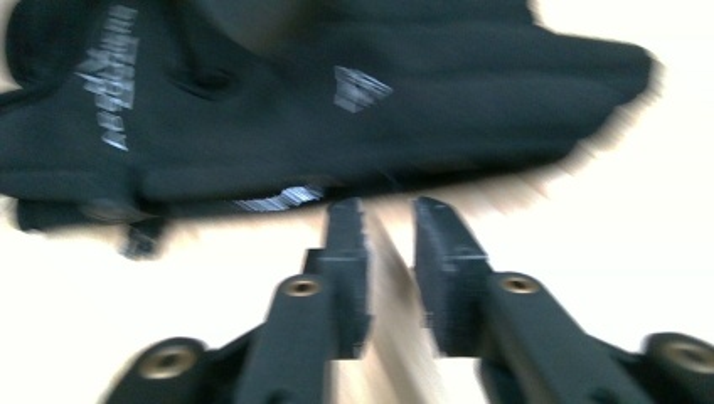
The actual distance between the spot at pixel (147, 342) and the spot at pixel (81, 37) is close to 13.8 cm.
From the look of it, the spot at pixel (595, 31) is 17.1 cm from the camera.
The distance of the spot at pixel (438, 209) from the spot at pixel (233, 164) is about 7.0 cm.
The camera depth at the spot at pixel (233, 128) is 13.0 cm.
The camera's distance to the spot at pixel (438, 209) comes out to 8.7 cm.
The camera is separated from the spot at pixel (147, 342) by 11.0 cm.
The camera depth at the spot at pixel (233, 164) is 12.0 cm.
